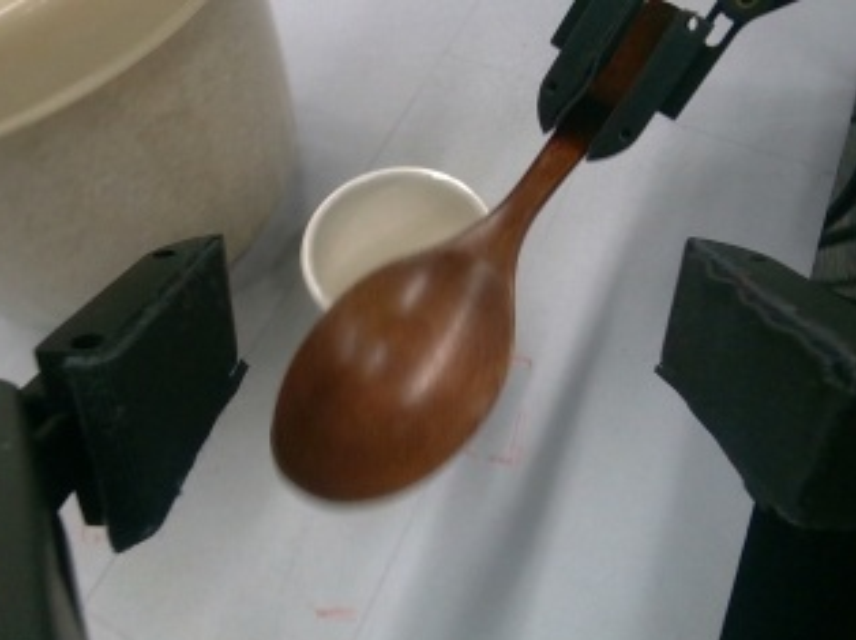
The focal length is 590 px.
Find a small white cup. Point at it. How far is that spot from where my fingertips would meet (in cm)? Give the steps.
Where the fingertips would meet: pixel (437, 301), depth ≈ 10.8 cm
Small white cup: pixel (396, 211), depth ≈ 21.1 cm
Forward = object depth - fingertip depth = 21.1 - 10.8 = 10.3 cm
Right of the fingertips ≈ -1.0 cm
Down from the fingertips ≈ -3.7 cm
Total distance = √(forward² + right² + down²) = √(10.3² + (-1.0)² + (-3.7)²) = 11.0 cm
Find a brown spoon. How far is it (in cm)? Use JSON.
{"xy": [396, 374], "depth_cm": 11.1}
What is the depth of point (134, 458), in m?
0.076
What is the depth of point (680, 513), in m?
0.212
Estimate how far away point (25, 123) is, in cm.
13.5
